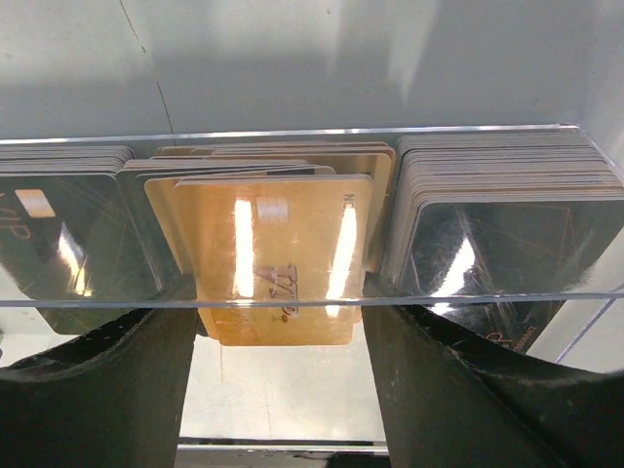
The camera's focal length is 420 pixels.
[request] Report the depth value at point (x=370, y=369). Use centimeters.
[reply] That's 24.1 cm.
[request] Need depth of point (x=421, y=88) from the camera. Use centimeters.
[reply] The depth is 11.9 cm.
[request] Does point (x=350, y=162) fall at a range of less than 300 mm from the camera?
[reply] yes
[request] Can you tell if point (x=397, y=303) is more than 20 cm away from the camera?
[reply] no
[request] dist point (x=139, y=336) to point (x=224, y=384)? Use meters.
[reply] About 0.181 m apart.
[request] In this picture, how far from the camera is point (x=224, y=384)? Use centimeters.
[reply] It's about 25.3 cm away.
